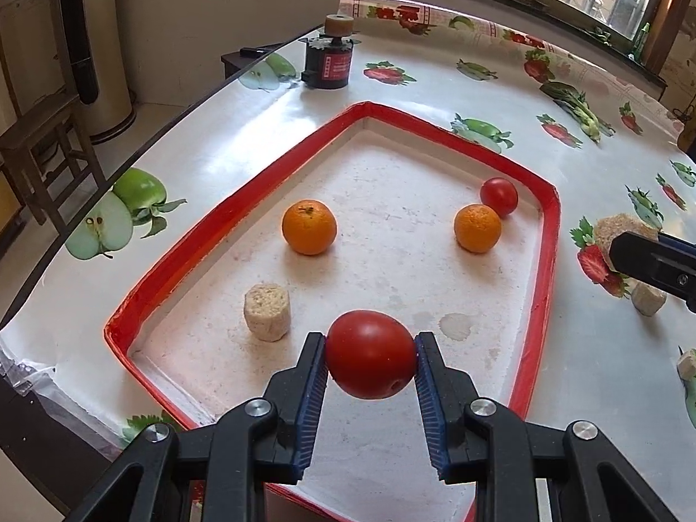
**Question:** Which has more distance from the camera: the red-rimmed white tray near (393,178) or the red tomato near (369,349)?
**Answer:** The red-rimmed white tray.

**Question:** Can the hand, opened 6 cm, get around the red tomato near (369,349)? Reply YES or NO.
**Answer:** YES.

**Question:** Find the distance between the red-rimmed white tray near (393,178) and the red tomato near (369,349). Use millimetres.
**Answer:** 207 mm.

